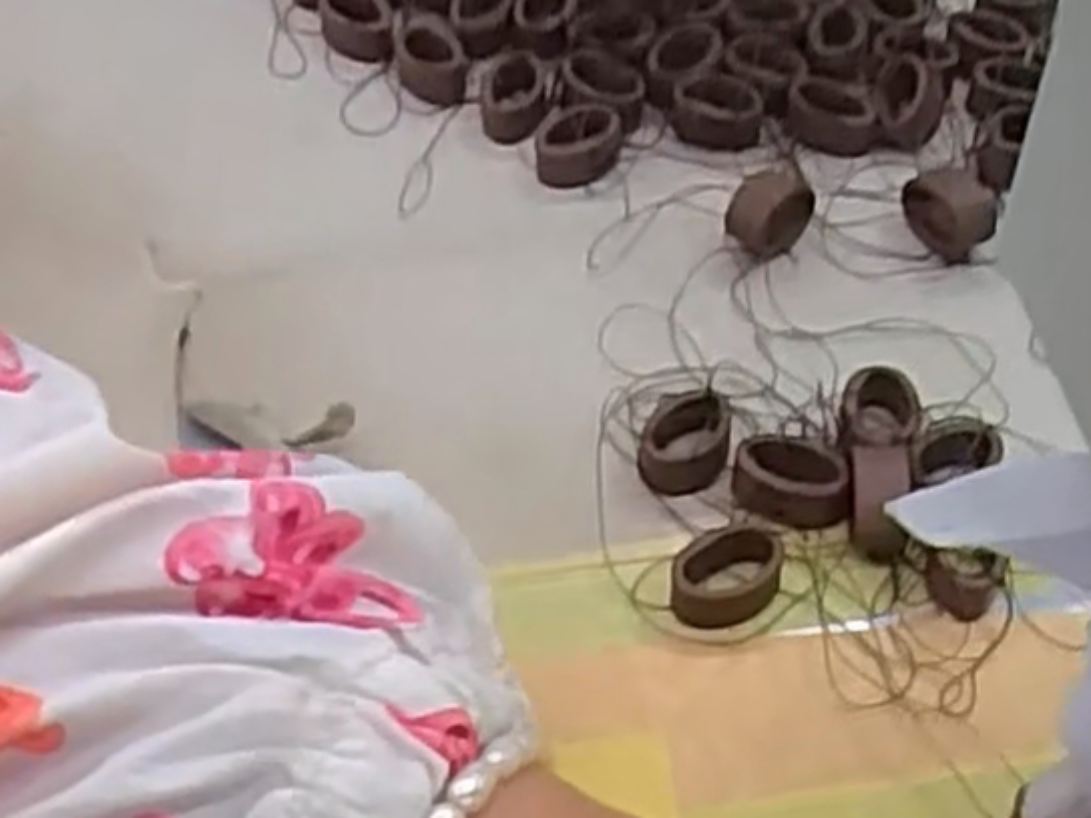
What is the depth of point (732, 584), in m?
0.26
